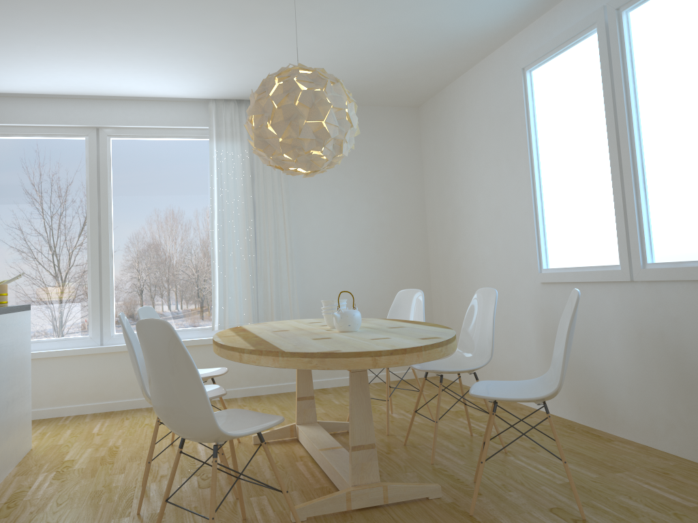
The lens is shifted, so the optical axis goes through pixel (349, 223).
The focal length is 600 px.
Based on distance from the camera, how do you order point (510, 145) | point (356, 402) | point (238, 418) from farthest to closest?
point (510, 145) > point (356, 402) > point (238, 418)

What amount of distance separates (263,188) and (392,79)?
60.3 inches

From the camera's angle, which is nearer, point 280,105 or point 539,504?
point 539,504

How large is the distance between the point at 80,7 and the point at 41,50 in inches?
31.9

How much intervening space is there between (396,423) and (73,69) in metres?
3.53

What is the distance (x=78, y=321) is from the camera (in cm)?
517

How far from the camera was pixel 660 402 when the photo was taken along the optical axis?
3.19 meters

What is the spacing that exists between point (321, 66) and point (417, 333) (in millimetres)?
2723

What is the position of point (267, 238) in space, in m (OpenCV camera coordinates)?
(-0.75, 0.14, 5.53)

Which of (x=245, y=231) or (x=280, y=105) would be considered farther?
(x=245, y=231)

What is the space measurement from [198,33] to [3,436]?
8.94ft

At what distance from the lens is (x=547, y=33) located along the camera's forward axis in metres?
4.05

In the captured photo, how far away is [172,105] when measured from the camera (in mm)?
5491

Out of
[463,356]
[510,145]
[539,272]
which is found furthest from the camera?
[510,145]

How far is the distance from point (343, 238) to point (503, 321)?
1783 mm

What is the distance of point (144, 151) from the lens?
215 inches

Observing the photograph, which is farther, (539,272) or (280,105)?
(539,272)

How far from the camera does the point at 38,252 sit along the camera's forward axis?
203 inches

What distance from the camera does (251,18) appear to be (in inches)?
153

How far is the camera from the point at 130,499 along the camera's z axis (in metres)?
2.91

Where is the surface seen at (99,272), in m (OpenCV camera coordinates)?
(-2.18, 0.43, 5.26)

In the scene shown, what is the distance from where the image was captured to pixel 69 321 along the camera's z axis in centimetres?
516

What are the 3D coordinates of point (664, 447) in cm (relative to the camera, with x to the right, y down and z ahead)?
(166, 118, 317)
